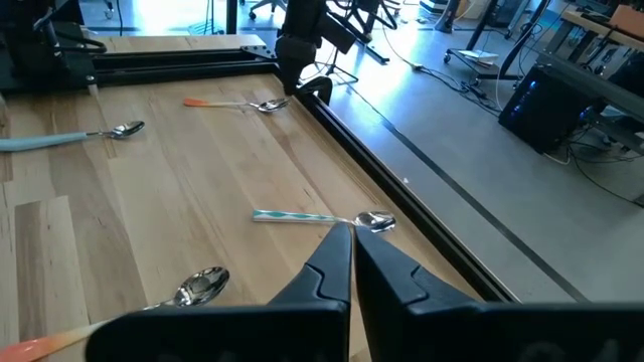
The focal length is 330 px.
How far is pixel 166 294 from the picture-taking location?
12.07 inches

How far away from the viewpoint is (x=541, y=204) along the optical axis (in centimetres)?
212.7

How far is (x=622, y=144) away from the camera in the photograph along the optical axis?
9.996 feet

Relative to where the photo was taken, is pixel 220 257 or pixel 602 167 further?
pixel 602 167

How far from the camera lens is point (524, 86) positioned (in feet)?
8.739

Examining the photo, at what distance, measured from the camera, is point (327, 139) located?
1.790 ft

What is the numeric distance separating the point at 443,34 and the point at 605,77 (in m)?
2.299

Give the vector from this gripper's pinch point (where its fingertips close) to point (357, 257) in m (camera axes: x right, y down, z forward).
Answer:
(-0.003, 0.002, -0.021)

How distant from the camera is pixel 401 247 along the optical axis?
41.3cm

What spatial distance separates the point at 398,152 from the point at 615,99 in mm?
1632

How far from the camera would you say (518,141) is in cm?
270.7

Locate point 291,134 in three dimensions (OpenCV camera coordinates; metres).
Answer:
(-0.060, -0.076, 0.532)

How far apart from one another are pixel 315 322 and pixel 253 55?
27.87 inches

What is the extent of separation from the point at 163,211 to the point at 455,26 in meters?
5.355

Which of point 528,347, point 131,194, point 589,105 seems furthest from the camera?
point 589,105

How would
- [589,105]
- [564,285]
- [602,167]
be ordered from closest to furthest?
[564,285] → [589,105] → [602,167]

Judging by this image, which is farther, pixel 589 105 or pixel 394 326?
pixel 589 105

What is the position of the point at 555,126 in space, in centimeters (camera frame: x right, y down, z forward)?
(176.1, -42.4, 251.4)

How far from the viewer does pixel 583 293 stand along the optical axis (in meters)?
1.650

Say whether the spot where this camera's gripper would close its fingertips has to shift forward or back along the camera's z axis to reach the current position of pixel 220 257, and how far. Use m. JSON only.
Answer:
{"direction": "forward", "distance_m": 0.237}

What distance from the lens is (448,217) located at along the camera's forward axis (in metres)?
1.841

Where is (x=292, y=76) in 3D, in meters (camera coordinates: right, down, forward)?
(-0.055, -0.159, 0.500)

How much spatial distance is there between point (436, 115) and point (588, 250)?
1.403 metres

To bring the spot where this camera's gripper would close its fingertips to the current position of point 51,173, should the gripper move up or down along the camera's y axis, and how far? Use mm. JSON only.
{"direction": "up", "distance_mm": 27}

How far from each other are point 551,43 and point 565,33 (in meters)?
0.103

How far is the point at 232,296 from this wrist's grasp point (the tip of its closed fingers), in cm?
25.2

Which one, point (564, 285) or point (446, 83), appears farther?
point (446, 83)
